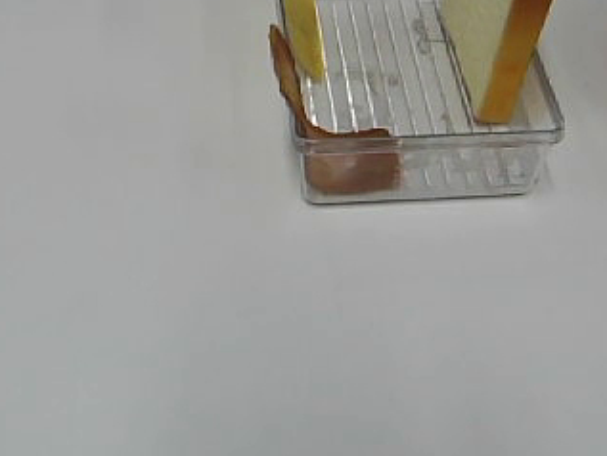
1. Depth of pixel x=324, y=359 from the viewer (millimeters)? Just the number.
421
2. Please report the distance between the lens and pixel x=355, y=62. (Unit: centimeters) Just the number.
55.8
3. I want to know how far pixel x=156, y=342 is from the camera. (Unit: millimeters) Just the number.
425
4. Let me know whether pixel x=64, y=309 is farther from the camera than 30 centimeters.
yes
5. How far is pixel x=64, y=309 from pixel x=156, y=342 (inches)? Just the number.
1.8
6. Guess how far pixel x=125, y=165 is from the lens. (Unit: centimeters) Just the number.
49.6
